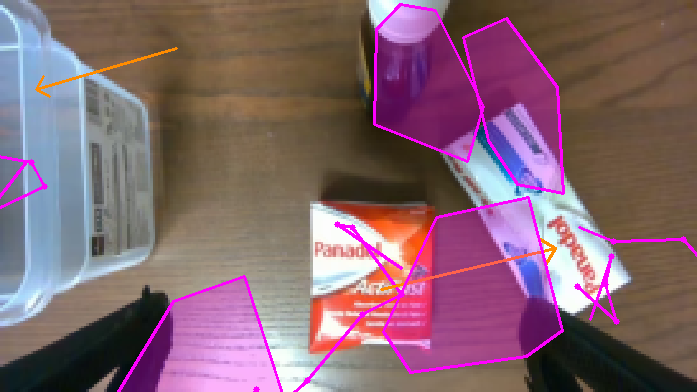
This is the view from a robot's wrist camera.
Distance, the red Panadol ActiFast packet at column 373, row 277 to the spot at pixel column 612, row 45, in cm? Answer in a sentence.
distance from the red Panadol ActiFast packet at column 373, row 277 to the spot at pixel column 612, row 45 is roughly 22.4 cm
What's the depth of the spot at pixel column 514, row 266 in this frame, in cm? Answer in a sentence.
The camera sees the spot at pixel column 514, row 266 at a depth of 22.0 cm.
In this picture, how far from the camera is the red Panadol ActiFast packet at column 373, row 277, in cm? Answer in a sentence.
Along the camera's viewing axis, the red Panadol ActiFast packet at column 373, row 277 is 19.5 cm out.
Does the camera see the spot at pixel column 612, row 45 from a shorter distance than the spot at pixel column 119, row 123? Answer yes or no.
No
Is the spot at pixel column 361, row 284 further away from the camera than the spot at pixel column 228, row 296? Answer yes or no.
No
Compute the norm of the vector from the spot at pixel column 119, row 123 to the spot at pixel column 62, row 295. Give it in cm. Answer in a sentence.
The distance from the spot at pixel column 119, row 123 to the spot at pixel column 62, row 295 is 12.7 cm.
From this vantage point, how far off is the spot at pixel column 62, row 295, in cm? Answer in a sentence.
In camera coordinates, the spot at pixel column 62, row 295 has a depth of 23.1 cm.
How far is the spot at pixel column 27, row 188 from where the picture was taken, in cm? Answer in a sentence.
The estimated depth of the spot at pixel column 27, row 188 from the camera is 13.3 cm.
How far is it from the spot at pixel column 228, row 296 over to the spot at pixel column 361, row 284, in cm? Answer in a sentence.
As the crow flies, the spot at pixel column 228, row 296 to the spot at pixel column 361, row 284 is 9.4 cm.
